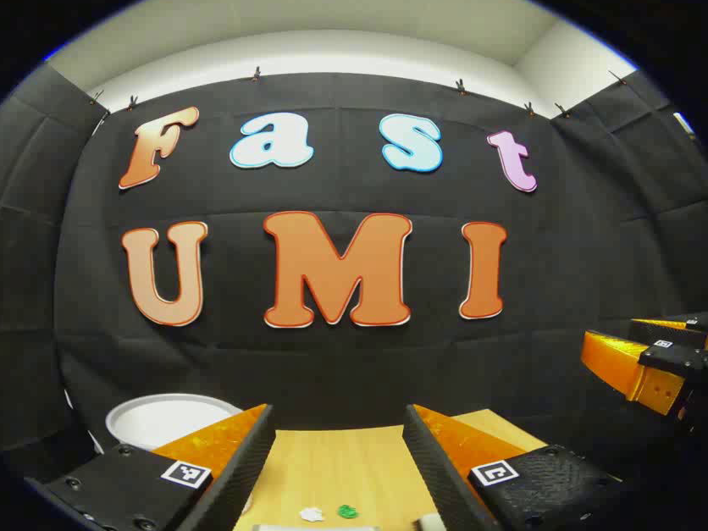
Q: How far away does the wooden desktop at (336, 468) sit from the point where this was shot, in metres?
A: 0.45 m
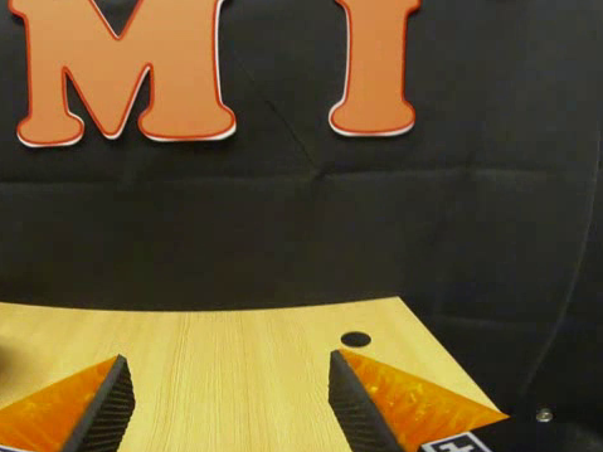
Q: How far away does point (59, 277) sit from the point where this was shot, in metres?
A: 0.65 m
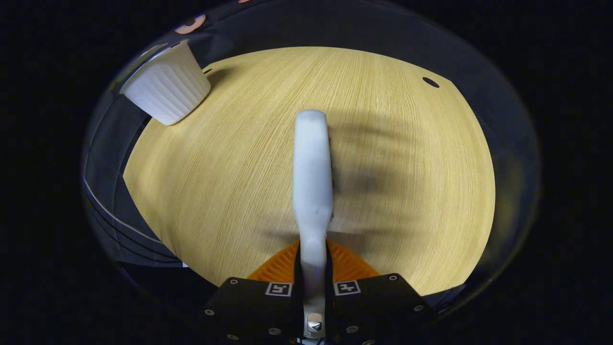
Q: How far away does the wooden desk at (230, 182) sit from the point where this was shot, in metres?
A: 0.17 m
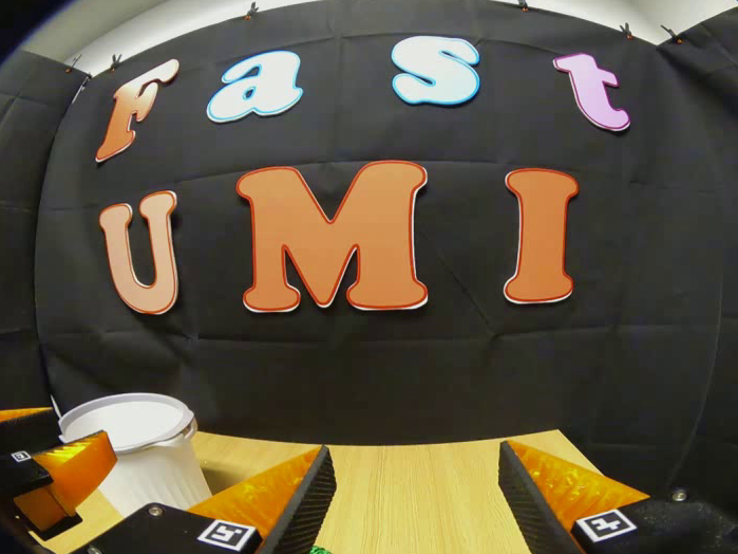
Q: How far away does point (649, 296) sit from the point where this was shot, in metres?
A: 0.57 m
